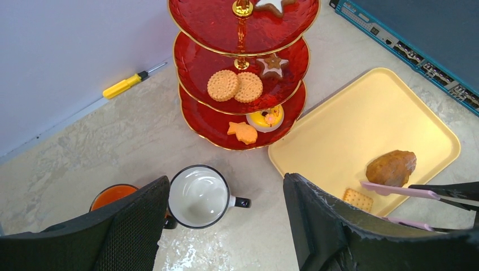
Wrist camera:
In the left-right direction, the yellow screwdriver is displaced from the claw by 0.241 m to the left.
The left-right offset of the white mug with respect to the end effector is 0.068 m to the left.
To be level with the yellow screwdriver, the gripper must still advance 0.325 m.
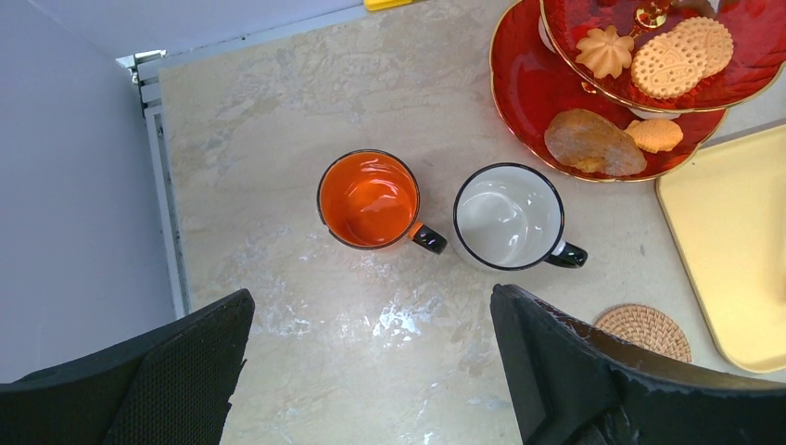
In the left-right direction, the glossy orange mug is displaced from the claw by 0.024 m to the left.
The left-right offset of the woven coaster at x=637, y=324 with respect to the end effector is 0.245 m to the right.
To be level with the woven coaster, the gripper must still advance 0.111 m.
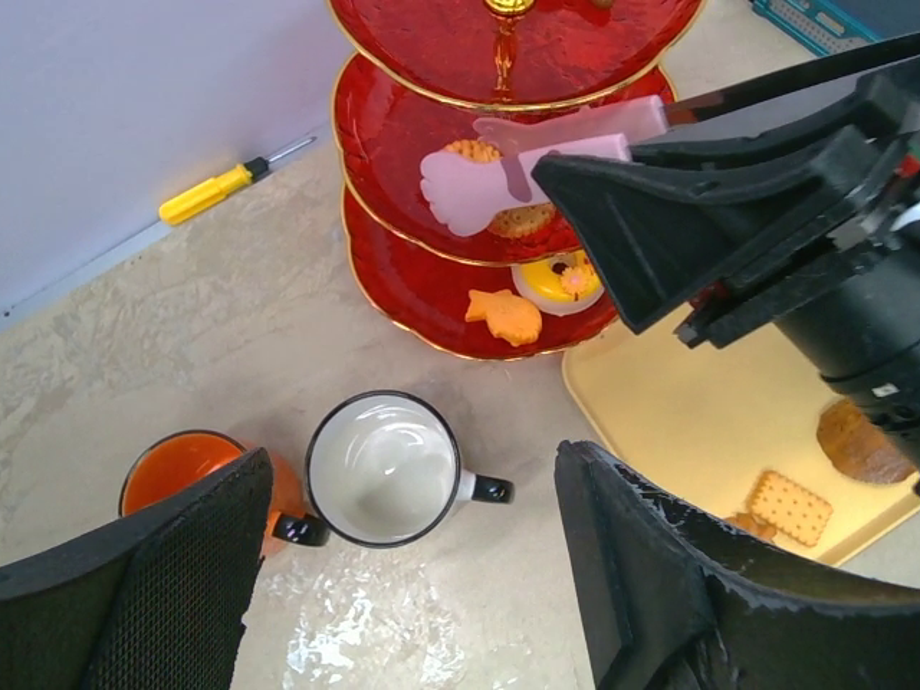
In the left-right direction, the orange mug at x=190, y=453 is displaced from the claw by 0.157 m to the left.
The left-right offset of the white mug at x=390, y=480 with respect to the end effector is 0.039 m to the left.
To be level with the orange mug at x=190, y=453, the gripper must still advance 0.129 m.
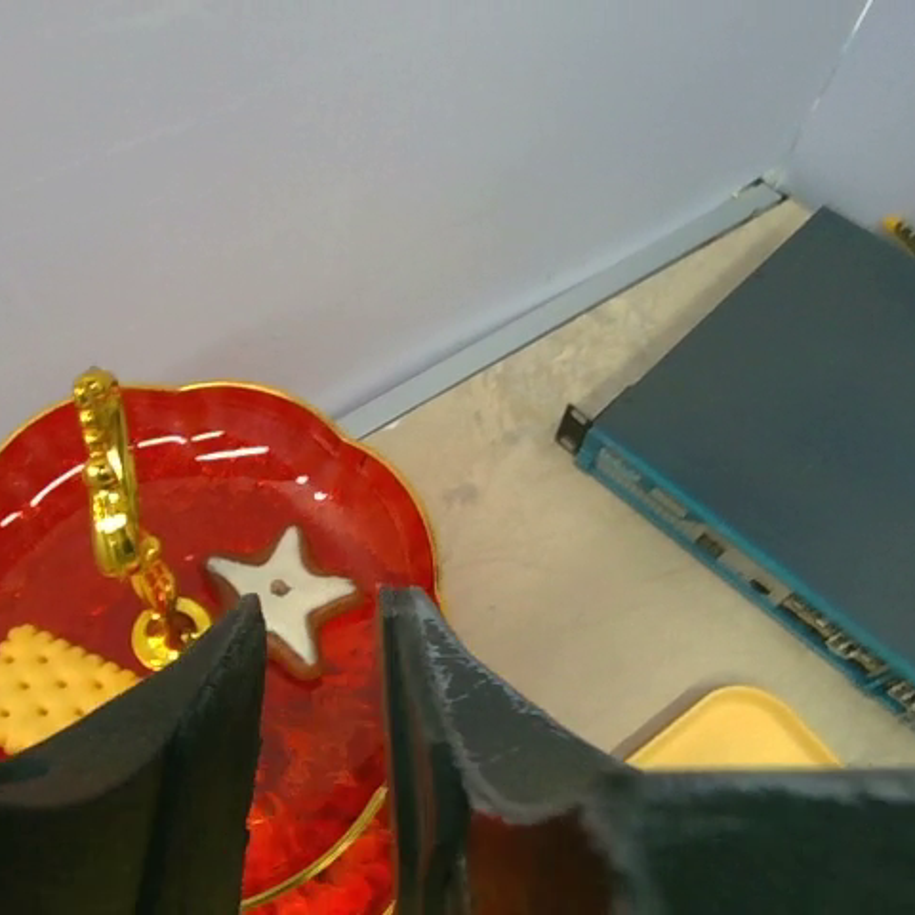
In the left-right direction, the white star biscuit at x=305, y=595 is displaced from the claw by 0.013 m to the left.
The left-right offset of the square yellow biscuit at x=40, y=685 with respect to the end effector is 0.086 m to the left.
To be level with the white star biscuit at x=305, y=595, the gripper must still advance 0.054 m.
